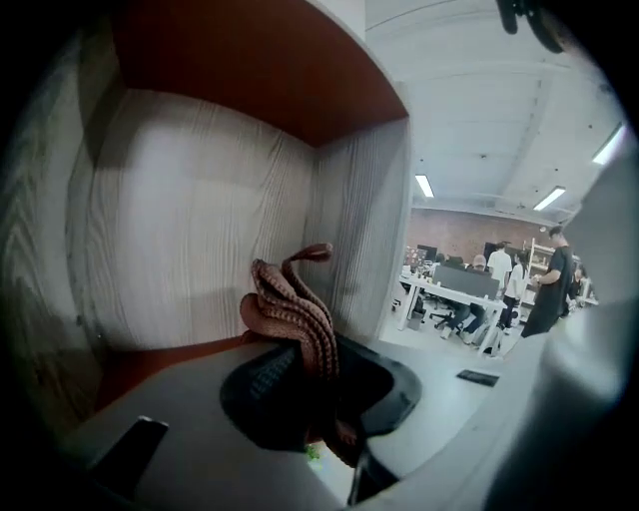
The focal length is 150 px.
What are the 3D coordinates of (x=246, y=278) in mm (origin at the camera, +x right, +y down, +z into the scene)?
(-88, 29, 170)

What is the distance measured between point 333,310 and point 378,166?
0.500 feet

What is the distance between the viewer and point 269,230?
178mm

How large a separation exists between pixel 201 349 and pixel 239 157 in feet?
0.726

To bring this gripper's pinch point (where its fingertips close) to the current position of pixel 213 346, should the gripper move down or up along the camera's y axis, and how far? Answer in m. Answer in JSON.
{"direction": "down", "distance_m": 0.056}

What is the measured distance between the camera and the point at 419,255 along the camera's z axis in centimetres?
206.4

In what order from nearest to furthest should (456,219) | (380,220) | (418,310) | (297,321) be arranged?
(297,321) → (380,220) → (418,310) → (456,219)

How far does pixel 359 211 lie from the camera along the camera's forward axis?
0.452 ft

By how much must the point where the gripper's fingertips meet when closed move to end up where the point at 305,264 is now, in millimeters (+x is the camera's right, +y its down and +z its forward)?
(-27, -41, 82)

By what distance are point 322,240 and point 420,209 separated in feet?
13.815

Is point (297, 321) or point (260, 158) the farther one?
point (260, 158)

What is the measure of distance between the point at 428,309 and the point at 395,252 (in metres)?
3.227

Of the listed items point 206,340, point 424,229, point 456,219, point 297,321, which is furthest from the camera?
point 424,229

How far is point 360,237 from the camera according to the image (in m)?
0.137

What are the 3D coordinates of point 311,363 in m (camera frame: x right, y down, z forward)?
(-0.005, 0.069, 0.083)

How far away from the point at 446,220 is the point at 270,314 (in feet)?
13.595

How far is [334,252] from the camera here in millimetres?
159

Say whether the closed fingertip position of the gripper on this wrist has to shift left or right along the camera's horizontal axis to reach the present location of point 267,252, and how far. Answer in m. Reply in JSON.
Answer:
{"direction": "left", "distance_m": 0.073}

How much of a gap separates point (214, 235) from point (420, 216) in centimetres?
425.4

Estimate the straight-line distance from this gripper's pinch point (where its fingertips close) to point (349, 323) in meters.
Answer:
0.043

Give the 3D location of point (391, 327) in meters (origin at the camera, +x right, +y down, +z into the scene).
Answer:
(1.116, 1.127, 2.068)

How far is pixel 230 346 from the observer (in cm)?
15.1

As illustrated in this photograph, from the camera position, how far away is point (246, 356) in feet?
0.197

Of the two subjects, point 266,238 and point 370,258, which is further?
point 266,238

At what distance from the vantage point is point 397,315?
2336mm

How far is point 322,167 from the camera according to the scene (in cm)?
17.4

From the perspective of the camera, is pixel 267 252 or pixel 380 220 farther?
pixel 267 252
